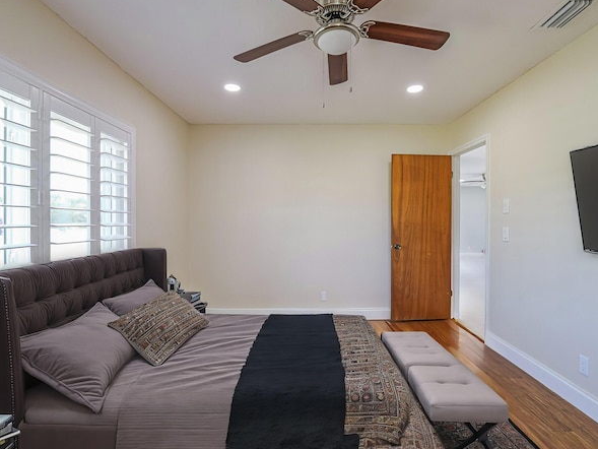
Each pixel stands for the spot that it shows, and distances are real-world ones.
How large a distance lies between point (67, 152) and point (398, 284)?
3716 mm

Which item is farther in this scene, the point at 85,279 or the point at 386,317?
the point at 386,317

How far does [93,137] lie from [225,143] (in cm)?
203

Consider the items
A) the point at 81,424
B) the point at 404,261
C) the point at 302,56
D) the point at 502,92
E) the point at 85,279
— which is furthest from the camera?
the point at 404,261

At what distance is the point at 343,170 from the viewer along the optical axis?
4325 mm

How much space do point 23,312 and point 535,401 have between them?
3.34 m

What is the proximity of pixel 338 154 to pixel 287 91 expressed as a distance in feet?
4.34

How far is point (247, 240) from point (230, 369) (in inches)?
107

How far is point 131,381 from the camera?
1.60 m

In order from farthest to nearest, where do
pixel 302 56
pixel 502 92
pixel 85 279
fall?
pixel 502 92 > pixel 302 56 > pixel 85 279

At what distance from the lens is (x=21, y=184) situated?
6.23 feet

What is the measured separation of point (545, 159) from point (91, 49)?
370 cm

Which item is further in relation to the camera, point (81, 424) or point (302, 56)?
point (302, 56)

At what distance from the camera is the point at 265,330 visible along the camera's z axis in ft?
7.65

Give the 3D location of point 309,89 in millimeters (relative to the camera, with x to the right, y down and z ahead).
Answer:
(105, -1340, 3193)

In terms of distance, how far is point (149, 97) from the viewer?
3.34 m

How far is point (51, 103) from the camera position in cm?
209

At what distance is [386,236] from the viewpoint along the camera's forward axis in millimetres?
4313

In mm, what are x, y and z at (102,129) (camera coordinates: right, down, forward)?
(-1554, -748, 2571)

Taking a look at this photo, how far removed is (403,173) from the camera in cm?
417

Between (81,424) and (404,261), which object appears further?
(404,261)

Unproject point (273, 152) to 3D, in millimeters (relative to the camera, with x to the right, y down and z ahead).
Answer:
(-340, -971, 4352)

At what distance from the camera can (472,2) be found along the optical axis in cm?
191
